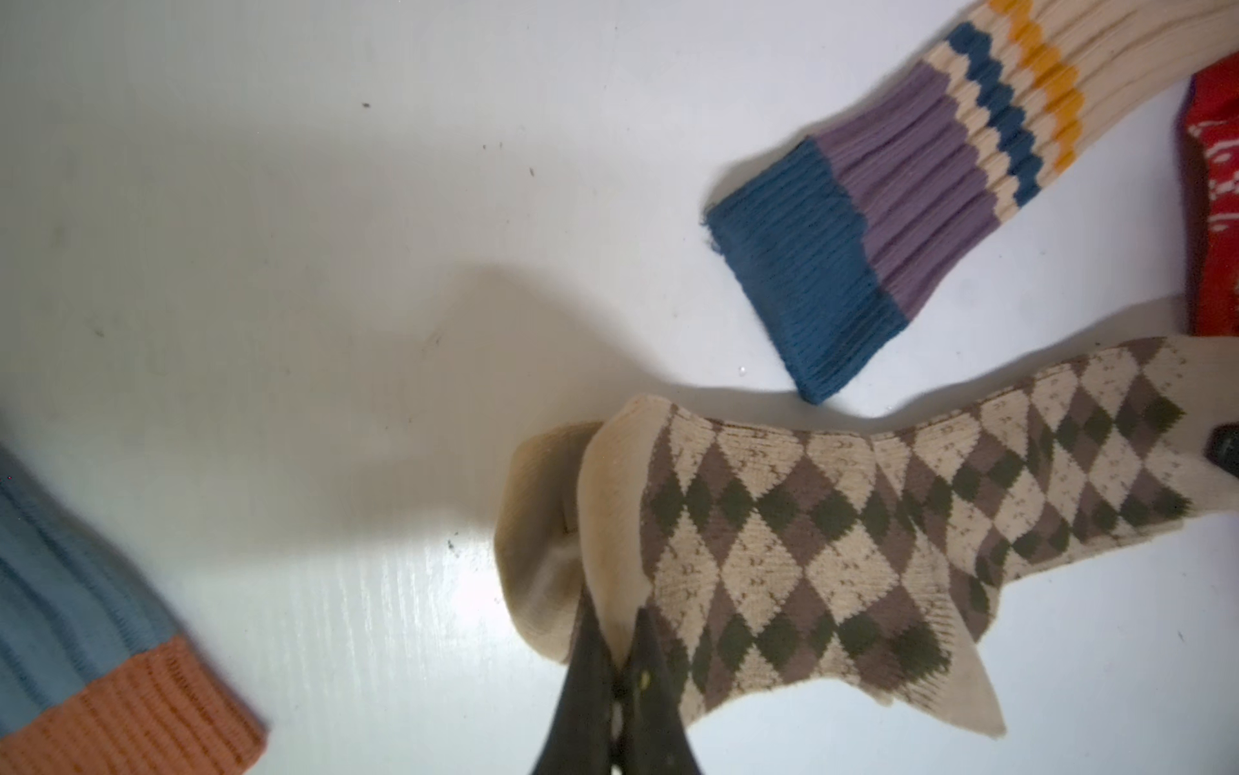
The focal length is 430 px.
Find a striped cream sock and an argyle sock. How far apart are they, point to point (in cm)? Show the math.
Striped cream sock: pixel (905, 201), depth ≈ 14.6 cm
Argyle sock: pixel (838, 537), depth ≈ 15.1 cm
Gap in the image plane ≈ 11.0 cm
Depth gap = 15.1 - 14.6 = 0.5 cm
Distance = √(gap in the image plane² + depth gap²) = √(11.0² + 0.5²) = 11.0 cm
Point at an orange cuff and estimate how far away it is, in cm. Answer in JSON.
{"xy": [162, 715], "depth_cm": 10.9}
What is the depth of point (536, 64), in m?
0.119
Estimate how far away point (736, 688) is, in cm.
14.5
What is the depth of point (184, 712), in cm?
11.0
